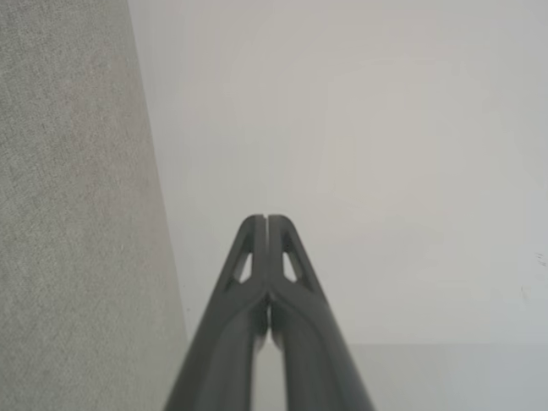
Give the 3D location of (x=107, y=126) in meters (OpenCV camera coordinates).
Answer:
(-0.124, -0.059, 0.304)

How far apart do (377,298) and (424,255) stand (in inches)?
4.88

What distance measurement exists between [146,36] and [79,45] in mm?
304

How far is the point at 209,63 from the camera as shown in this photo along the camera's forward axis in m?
0.550

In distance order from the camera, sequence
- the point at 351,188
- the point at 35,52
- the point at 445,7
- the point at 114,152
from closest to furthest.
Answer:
the point at 35,52
the point at 114,152
the point at 445,7
the point at 351,188

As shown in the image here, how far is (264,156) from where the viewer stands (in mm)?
625

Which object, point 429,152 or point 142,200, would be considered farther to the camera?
point 429,152

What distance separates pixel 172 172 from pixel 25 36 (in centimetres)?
45.9

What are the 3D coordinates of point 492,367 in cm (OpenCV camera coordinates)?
(42.4, 31.2, 83.5)

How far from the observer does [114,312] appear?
32.8 cm

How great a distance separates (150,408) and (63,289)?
223mm

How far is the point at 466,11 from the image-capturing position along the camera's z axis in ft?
1.498

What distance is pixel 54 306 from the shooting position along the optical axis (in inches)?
9.58

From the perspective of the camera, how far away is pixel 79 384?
10.90 inches

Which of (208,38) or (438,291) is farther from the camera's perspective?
(438,291)

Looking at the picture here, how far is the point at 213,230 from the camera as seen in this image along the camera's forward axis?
0.727 m

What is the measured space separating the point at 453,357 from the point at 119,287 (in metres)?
0.719

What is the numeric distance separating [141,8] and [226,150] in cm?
23.0

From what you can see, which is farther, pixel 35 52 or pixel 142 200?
pixel 142 200

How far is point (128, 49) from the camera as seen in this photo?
0.354 meters

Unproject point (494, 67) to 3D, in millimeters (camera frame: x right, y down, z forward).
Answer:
(272, -170, 493)

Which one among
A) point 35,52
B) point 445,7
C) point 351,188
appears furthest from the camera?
point 351,188

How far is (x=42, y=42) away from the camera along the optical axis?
22.1 cm
